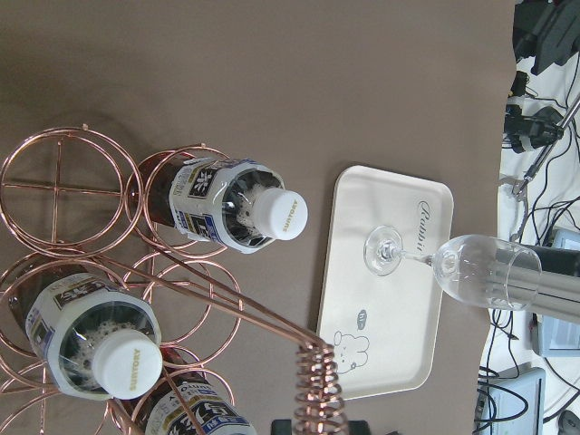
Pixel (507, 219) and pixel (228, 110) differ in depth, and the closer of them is pixel (228, 110).
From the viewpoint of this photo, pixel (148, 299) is 423 mm away.
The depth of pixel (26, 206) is 364 mm.
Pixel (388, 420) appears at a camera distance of 616 mm.
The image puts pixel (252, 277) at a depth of 483 mm.
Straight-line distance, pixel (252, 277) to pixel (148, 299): 117 mm.
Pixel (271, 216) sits 253 mm from the camera.
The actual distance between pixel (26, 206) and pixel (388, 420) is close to 543 mm.
